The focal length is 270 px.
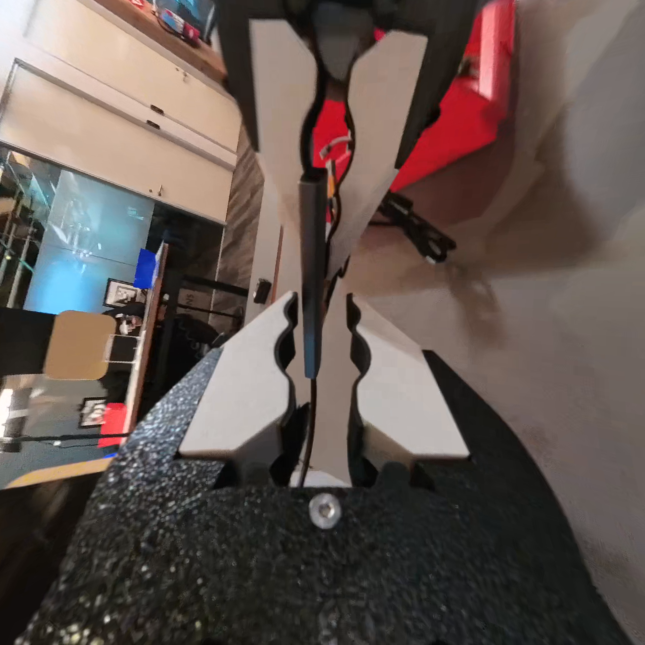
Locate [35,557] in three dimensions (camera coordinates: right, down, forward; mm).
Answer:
(-1317, 1079, 1242)

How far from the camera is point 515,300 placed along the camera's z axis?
0.235m

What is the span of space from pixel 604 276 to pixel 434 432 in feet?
0.726

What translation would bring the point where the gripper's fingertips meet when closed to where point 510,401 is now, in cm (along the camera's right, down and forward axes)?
(15.6, 8.2, 7.3)

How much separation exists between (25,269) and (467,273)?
4.252 metres

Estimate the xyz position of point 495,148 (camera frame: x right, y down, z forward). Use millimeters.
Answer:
(174, -175, 273)

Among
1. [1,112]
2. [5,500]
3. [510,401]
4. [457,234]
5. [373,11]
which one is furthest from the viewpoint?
[1,112]

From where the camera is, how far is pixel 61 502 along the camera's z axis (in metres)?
1.423

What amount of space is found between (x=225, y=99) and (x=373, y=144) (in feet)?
18.652

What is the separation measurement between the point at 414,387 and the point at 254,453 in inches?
1.87

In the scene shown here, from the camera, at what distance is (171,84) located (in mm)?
3830

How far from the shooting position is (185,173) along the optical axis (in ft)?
12.665

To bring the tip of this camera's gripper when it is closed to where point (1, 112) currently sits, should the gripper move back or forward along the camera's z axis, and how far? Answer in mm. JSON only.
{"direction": "forward", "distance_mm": 2667}

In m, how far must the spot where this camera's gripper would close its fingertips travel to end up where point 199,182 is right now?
4.691

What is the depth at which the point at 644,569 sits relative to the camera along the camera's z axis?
6.18 inches

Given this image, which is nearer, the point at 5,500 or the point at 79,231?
the point at 5,500

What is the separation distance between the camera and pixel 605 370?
0.603 ft

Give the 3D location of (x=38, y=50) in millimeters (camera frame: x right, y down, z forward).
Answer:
(-3145, -3011, 2996)

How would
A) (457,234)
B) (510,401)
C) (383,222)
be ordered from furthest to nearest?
(383,222)
(457,234)
(510,401)

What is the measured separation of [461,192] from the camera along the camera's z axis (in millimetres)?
294

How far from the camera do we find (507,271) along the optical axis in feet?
0.799

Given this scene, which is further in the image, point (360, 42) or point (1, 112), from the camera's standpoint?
point (1, 112)

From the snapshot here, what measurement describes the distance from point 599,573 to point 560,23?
17.20 inches

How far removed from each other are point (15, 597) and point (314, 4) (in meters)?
2.064

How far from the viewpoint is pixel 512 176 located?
254 mm

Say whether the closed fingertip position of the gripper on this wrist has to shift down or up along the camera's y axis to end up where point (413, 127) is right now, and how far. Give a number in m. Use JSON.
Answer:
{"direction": "up", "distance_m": 0.062}

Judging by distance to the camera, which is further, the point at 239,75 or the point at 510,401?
the point at 510,401
